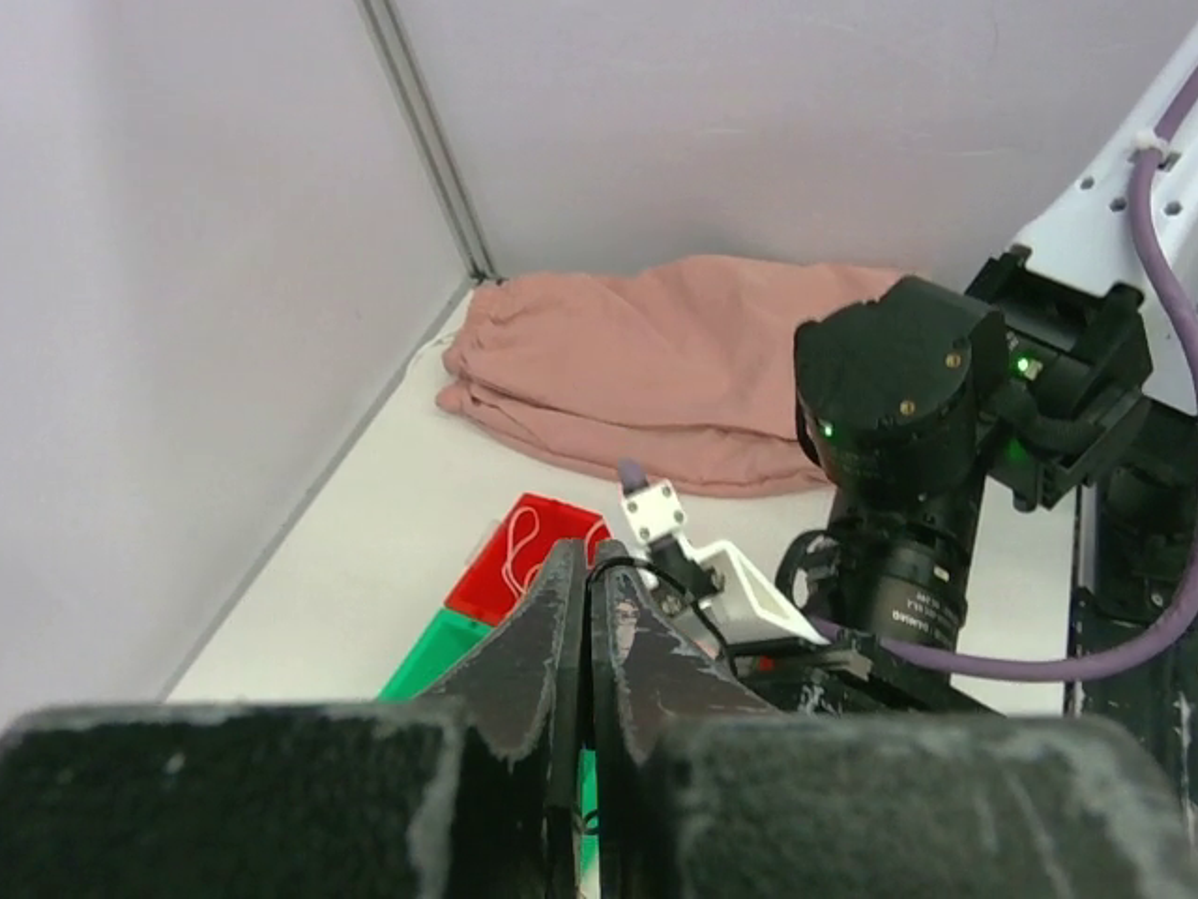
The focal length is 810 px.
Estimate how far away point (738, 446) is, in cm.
74.4
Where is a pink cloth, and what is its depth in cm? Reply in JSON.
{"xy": [613, 369], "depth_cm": 83.7}
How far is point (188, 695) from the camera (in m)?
0.718
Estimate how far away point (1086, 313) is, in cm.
31.9
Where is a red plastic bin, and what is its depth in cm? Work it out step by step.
Position in the image: (480, 598)
Opposite edges: (449, 608), (575, 508)
Size in pixels = √((575 − 449)² + (608 − 508)²) = 161 px
Physical size ≈ 12.6 cm
Depth = focal length × physical size ÷ size in pixels = 810 × 12.6 ÷ 161 = 63.4 cm
